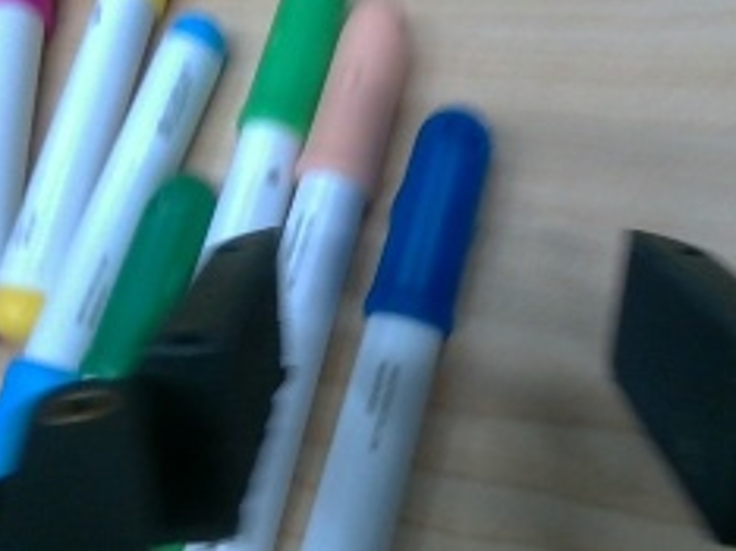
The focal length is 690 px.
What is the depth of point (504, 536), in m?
0.121
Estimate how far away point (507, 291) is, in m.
0.138
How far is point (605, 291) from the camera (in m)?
0.134
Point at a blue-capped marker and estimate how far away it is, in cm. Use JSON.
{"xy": [432, 225], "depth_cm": 13.1}
